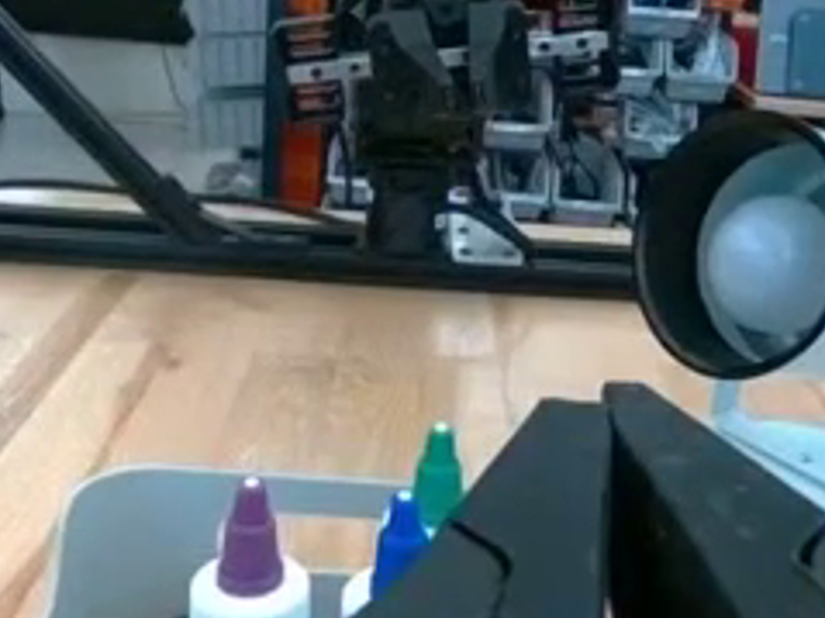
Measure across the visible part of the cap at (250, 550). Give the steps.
Actual size ≈ 2.6 cm
Edge pixels: (250, 478), (250, 595)
Size in pixels = 595 - 478 = 117 px
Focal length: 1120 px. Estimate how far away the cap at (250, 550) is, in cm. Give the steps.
Distance = focal length · actual size / size in pixels = 1120 · 2.6 / 117 = 24.9 cm
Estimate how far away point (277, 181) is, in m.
2.58
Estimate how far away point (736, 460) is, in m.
0.09
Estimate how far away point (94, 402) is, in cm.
56.0
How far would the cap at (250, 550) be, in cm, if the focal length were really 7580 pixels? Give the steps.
Distance = focal length · actual size / size in pixels = 7580 · 2.6 / 117 = 168.4 cm
